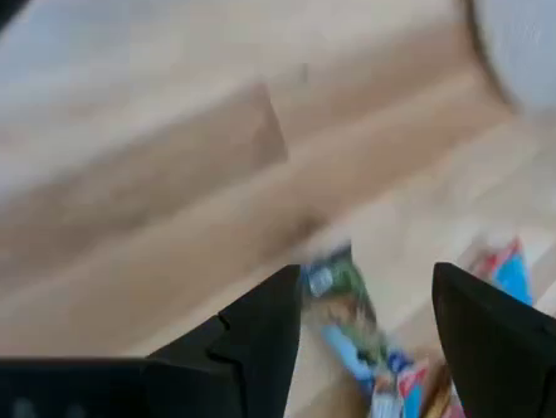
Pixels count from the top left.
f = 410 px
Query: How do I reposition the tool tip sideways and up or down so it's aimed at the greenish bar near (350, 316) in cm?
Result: It needs 0.2 cm to the left and 6.6 cm down.
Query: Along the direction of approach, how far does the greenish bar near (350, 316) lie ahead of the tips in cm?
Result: 8.3 cm.
